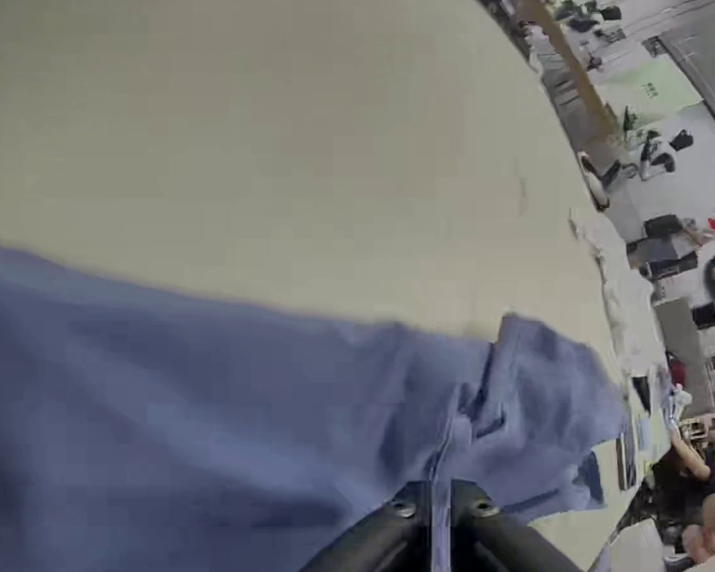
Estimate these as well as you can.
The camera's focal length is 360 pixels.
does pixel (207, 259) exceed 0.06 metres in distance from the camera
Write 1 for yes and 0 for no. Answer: 1
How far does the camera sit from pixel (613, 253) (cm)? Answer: about 58.8 centimetres
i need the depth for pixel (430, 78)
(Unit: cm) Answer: about 34.0 centimetres
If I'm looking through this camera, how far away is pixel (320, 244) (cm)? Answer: about 18.1 centimetres
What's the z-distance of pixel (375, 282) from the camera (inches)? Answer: about 7.8 inches
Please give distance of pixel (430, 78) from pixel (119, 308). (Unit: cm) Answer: about 35.3 centimetres
